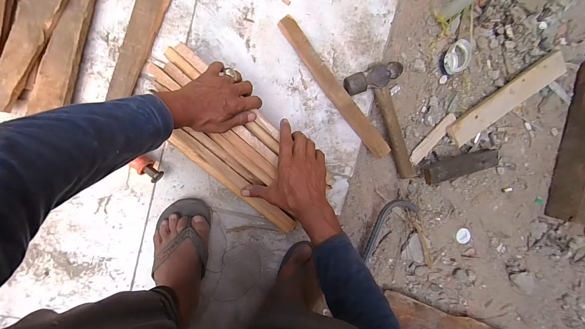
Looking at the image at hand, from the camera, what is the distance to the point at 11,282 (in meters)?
0.47

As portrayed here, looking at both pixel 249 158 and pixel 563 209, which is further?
pixel 563 209

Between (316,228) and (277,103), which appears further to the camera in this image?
(277,103)

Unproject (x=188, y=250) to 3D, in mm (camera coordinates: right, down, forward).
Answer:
(-190, 157, 470)

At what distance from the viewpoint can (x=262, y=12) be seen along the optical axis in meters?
0.50

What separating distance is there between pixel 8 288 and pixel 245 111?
551 mm

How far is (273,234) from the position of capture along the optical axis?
537 mm

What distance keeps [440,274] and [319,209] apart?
0.48 meters

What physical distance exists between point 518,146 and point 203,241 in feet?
2.62

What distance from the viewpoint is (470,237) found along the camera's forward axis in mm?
647

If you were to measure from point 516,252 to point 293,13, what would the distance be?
0.81m

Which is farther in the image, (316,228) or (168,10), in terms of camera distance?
(168,10)

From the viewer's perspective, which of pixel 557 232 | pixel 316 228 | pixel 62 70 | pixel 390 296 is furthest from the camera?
pixel 557 232

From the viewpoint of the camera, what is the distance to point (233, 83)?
0.42 meters

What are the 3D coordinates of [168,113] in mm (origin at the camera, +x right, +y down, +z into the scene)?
(-159, -66, 330)

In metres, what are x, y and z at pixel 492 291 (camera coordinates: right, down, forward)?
(0.531, 0.337, 0.686)

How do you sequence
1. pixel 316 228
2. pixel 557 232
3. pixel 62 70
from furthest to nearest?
pixel 557 232, pixel 62 70, pixel 316 228

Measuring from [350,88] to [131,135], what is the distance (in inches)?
15.02

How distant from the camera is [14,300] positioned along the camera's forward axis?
1.576 feet

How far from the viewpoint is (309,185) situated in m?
0.41

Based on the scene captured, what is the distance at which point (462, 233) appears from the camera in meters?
0.65

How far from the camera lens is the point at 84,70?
0.47m

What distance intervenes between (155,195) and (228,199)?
0.456 ft
